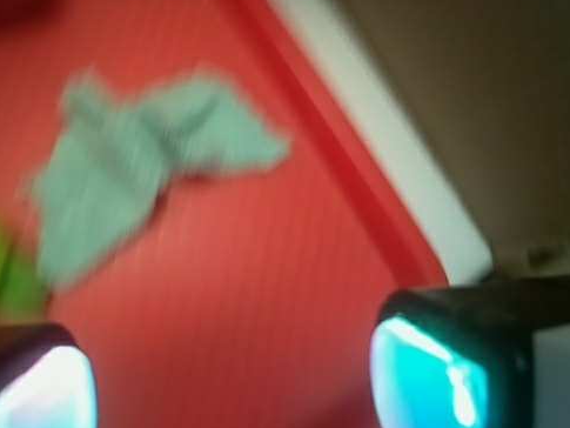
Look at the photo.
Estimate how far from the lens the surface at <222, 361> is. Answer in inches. 6.7
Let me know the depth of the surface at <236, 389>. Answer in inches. 6.7
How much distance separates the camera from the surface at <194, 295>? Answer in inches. 6.7
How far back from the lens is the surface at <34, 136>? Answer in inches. 6.3
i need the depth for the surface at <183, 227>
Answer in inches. 6.7
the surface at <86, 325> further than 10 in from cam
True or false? false
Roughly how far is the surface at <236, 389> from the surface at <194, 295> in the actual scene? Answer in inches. 1.8
